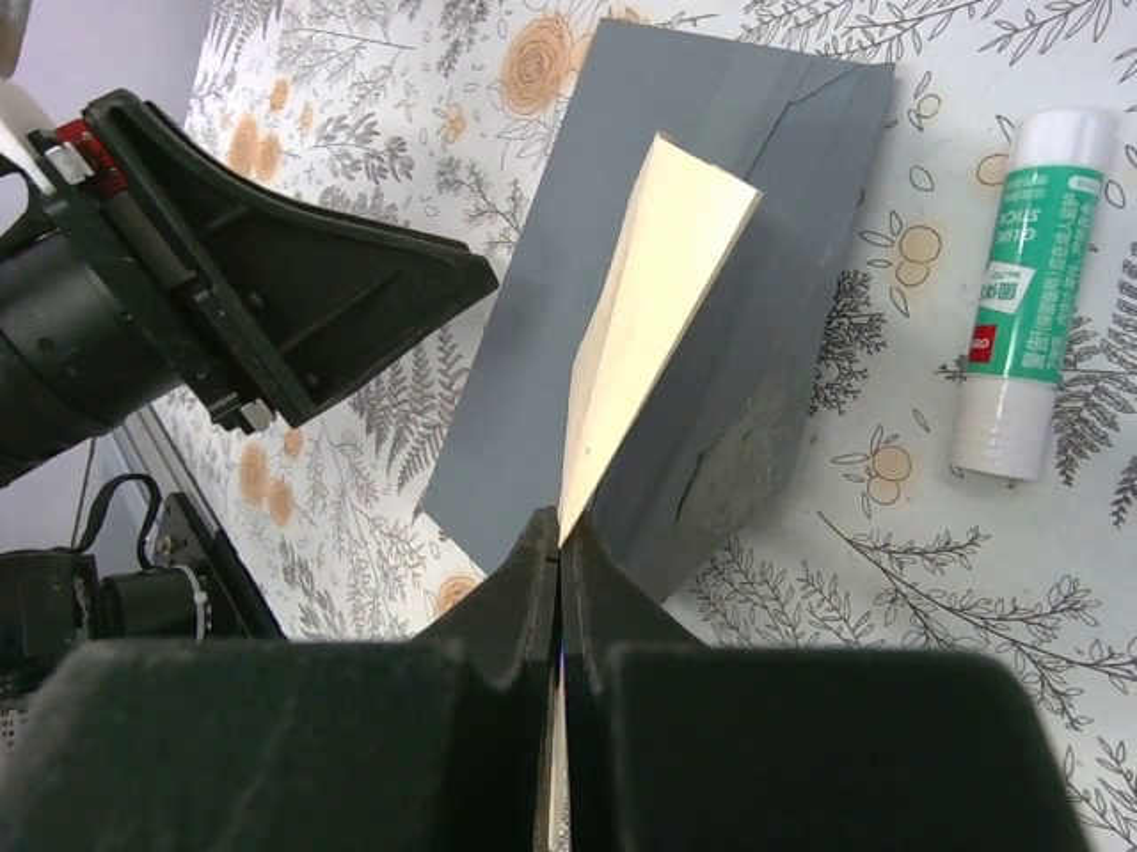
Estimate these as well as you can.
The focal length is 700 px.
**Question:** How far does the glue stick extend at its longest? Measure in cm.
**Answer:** 8.2 centimetres

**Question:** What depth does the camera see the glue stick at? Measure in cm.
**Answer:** 15.2 centimetres

